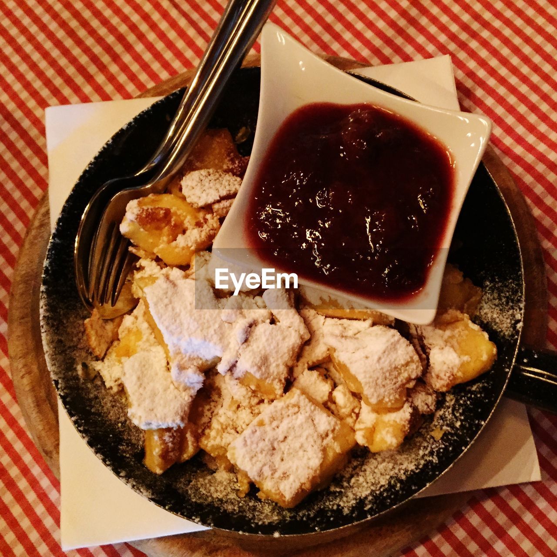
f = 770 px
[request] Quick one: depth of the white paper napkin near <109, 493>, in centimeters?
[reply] 36 cm
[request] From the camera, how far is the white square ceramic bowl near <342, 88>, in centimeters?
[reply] 33 cm
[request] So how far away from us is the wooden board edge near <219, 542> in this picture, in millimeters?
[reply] 372 mm
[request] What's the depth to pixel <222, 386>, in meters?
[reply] 0.34 m
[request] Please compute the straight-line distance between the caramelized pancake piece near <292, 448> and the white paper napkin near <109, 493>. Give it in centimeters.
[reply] 10 cm
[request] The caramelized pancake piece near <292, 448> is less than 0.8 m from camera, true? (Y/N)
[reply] Y
